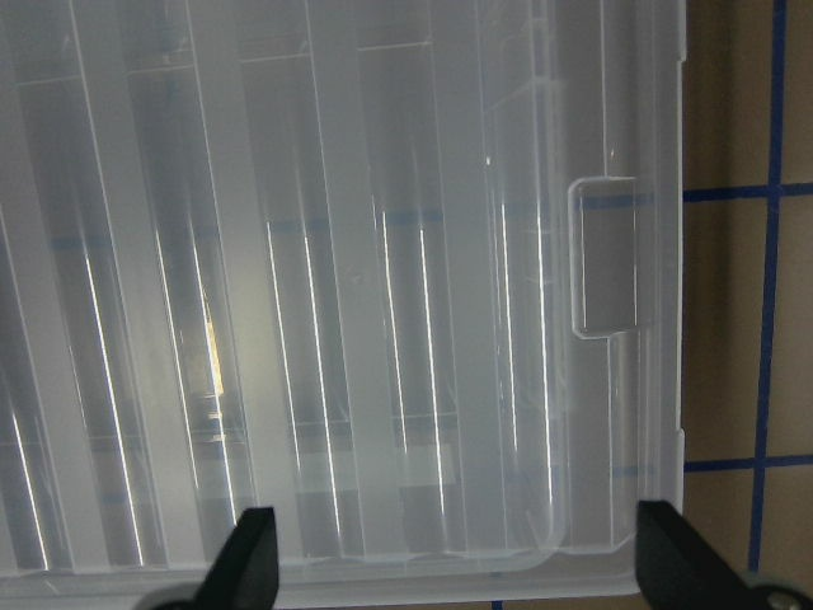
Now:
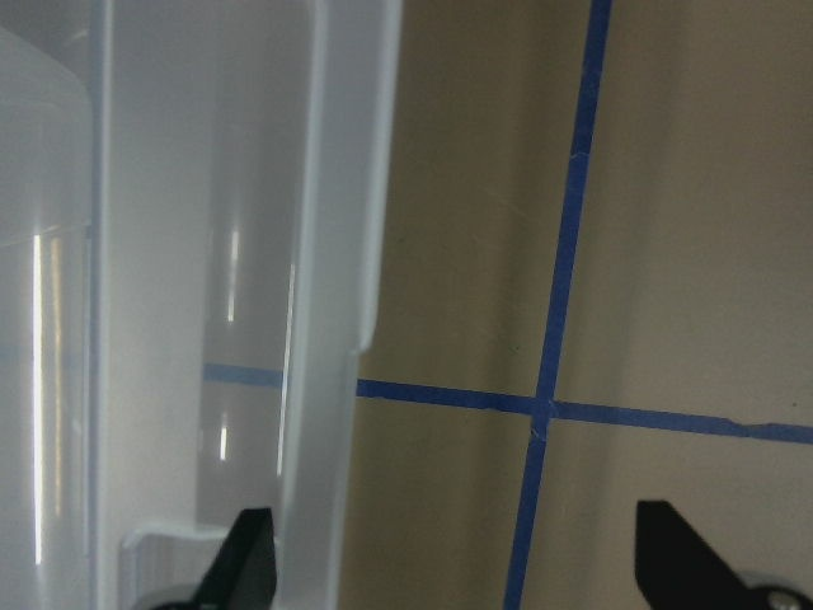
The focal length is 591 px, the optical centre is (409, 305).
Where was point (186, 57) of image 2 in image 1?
out of view
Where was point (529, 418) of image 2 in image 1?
[765, 199]
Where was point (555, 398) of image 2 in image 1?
[782, 182]
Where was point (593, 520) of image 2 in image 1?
out of view
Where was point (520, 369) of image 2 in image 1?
[756, 166]
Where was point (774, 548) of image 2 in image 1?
out of view
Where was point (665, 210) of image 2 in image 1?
out of view
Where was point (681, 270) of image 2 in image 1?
out of view
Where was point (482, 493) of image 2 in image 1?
[738, 259]
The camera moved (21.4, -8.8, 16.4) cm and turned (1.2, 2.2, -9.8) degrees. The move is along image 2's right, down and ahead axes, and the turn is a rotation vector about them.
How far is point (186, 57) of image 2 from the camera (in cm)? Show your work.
In image 1: out of view, so can't triangulate
Estimated depth ≈ 29.6 cm
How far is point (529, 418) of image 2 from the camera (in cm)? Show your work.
In image 1: (765, 199)
Lens distortion: small
With the camera's turn undone = (765, 199) rotated by (-1.2, -2.2, 9.8) degrees = (745, 272)
Shift in x = 745 - 529 = 216 px
Pixels from centre = 745 - 409 = 336 px
Depth = (focal length · move right - pixels from centre · move ahead) / shift = (591 · 21.4 - 336 · 16.4) / 216 = (12647.4 - 5510.4) / 216 = 7137 / 216 = 33.0 cm
